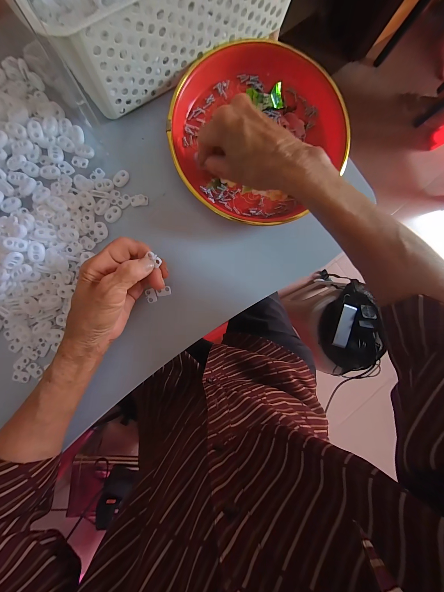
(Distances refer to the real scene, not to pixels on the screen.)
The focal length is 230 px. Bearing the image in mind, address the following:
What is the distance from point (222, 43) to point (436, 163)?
141.8cm

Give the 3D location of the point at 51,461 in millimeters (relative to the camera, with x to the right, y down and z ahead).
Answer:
(-182, 176, 240)

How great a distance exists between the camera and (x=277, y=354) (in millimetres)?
457

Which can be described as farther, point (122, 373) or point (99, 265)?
point (122, 373)

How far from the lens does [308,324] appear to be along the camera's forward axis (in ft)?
2.498

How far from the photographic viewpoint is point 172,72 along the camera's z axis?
27.0 centimetres

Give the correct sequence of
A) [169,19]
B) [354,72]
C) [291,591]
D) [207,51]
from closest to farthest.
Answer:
1. [291,591]
2. [169,19]
3. [207,51]
4. [354,72]

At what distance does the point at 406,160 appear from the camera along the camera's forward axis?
122.5 centimetres

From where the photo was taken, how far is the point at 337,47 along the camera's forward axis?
1.108 m

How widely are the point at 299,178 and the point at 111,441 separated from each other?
1.180 m

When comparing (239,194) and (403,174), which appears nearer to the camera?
(239,194)

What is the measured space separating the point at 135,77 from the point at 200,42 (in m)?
0.085

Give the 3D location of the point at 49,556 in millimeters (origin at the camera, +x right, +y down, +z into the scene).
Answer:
(-150, 227, 197)

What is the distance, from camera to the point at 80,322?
0.214 metres

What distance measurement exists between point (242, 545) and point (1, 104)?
19.24 inches

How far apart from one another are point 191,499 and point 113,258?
0.805ft

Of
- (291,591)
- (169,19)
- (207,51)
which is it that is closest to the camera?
(291,591)

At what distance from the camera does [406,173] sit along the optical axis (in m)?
1.238

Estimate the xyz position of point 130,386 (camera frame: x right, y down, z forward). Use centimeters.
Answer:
(-11.8, 11.6, 29.1)

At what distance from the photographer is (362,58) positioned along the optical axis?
1.151 m

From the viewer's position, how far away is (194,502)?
21.0 centimetres

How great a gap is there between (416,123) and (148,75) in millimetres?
1556

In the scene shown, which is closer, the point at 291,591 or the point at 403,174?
the point at 291,591
